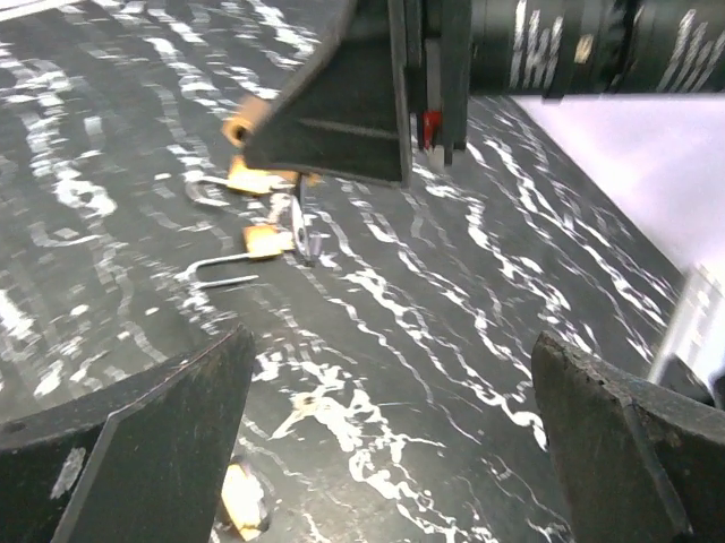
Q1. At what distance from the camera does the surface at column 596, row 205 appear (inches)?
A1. 26.4

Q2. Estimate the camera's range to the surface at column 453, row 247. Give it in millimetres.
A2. 538

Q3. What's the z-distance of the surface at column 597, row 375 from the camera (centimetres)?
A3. 9.7

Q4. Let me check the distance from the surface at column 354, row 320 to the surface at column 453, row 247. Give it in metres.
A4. 0.154

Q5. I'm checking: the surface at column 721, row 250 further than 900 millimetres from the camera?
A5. No

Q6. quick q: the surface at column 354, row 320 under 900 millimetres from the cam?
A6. Yes

